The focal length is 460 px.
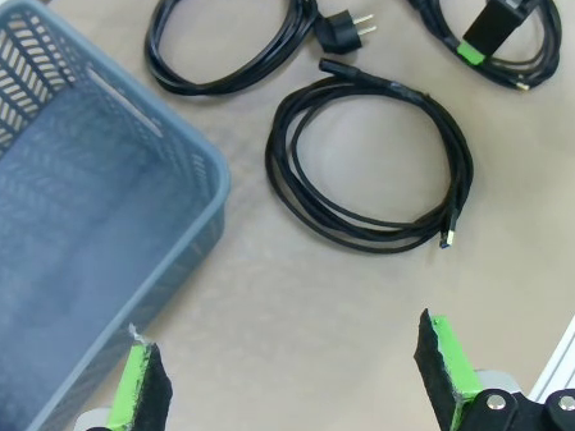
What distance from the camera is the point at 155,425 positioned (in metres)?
0.112

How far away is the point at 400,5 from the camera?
1.374ft

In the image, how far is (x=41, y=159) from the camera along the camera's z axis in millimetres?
370

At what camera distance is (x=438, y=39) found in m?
0.411

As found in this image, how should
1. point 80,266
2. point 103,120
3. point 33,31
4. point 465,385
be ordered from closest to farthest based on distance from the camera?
point 465,385 < point 33,31 < point 80,266 < point 103,120

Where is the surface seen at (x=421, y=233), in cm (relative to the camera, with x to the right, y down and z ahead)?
(10.9, 1.4, 36.7)

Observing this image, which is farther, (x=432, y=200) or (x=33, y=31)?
(x=432, y=200)

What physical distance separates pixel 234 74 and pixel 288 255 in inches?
6.14

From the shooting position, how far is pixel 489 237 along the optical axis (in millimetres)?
379

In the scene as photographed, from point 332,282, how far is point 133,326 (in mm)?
159

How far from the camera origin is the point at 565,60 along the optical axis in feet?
1.380

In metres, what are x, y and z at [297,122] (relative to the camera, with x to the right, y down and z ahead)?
(0.008, -0.079, 0.388)

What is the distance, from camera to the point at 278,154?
14.47 inches

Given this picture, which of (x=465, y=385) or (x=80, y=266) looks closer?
(x=465, y=385)

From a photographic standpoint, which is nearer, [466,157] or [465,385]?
[465,385]

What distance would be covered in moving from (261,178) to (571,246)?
0.295 metres

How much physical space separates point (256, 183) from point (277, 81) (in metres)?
0.095

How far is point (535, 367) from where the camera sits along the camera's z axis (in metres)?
0.360

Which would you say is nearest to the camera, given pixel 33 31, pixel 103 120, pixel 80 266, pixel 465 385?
pixel 465 385

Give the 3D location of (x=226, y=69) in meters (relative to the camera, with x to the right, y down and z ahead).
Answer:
(-0.055, -0.129, 0.396)

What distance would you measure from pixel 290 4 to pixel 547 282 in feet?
1.157

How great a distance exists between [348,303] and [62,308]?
236 millimetres

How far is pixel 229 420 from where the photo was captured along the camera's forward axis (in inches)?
13.44
